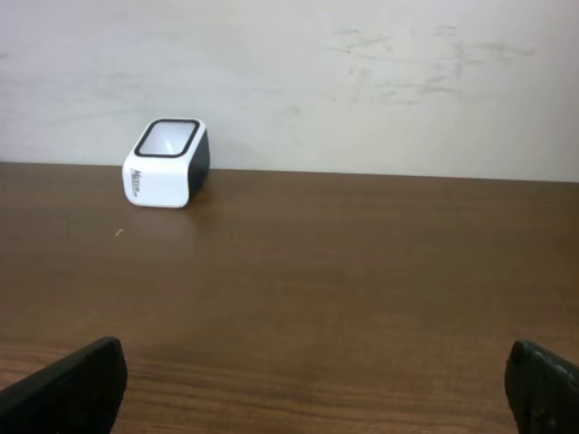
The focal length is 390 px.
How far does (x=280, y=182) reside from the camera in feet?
1.995

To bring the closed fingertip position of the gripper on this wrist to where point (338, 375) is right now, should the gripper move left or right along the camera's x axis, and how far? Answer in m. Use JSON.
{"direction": "right", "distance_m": 0.032}

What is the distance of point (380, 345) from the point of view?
12.61 inches

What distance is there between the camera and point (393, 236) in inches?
18.19

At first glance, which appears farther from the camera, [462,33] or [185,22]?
[185,22]

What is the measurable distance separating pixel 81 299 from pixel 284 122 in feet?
1.215

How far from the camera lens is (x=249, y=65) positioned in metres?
0.576

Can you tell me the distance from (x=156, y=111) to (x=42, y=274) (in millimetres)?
313

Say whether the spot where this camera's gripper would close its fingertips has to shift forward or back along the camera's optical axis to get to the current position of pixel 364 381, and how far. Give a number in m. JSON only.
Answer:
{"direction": "forward", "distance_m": 0.195}

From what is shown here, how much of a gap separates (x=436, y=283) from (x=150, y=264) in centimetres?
30.2

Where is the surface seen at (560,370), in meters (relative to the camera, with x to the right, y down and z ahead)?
(0.053, 0.030, 0.073)

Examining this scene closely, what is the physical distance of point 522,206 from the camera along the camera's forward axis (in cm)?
51.7

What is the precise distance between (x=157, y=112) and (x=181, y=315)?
39.0 cm

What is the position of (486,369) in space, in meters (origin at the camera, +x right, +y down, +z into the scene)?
(0.153, 0.119, 0.294)

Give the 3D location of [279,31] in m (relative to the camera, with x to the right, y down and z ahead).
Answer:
(-0.014, -0.259, 0.547)

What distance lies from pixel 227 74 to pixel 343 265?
34.8cm

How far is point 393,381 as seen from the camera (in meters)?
0.288

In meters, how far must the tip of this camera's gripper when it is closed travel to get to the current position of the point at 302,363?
0.228

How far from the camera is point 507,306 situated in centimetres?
35.2

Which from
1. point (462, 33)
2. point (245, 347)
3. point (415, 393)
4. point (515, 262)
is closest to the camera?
point (415, 393)

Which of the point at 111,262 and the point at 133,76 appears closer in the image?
the point at 111,262

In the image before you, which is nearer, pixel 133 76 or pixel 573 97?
pixel 573 97

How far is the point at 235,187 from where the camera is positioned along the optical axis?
1.953ft

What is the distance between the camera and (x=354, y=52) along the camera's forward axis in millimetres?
543

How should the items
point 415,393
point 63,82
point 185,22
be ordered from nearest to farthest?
point 415,393 → point 185,22 → point 63,82

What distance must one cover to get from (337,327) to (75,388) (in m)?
0.281

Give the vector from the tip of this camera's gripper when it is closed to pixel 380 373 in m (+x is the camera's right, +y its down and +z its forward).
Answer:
(0.064, 0.086, 0.202)
